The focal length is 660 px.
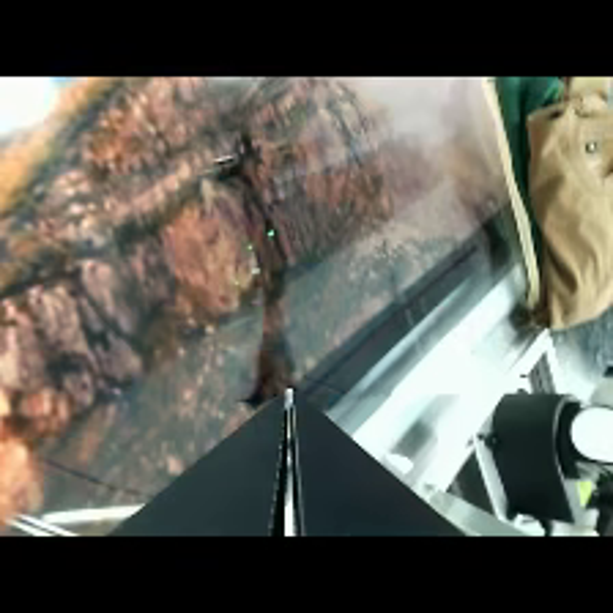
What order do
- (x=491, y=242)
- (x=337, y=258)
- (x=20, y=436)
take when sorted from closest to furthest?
(x=20, y=436) → (x=337, y=258) → (x=491, y=242)

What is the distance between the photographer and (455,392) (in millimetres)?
722

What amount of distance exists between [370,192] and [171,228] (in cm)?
24.0

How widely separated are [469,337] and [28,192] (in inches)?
20.63

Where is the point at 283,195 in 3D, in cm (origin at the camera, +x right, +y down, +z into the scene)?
(-0.2, -9.8, 53.1)

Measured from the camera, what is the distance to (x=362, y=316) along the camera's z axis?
1.989 feet

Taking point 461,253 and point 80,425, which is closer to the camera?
point 80,425

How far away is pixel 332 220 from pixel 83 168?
0.24m

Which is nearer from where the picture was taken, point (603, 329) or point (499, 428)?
point (499, 428)

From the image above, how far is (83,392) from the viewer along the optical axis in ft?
1.30

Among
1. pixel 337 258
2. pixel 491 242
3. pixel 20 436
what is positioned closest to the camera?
pixel 20 436

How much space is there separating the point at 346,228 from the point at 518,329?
0.37m

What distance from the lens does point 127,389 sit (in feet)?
1.37

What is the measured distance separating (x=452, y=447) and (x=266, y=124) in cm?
38.5

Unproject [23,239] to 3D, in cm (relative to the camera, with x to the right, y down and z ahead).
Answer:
(-14.9, -4.4, 37.2)

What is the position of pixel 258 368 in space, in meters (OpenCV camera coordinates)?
(-0.021, 0.039, 0.505)

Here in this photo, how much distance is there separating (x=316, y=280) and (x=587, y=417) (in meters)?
0.34

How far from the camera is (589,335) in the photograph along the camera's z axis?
1.02 m

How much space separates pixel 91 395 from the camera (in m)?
0.40

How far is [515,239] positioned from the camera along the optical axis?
2.780ft

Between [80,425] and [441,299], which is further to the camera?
[441,299]

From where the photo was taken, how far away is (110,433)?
40.8cm

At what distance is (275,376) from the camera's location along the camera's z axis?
519 millimetres
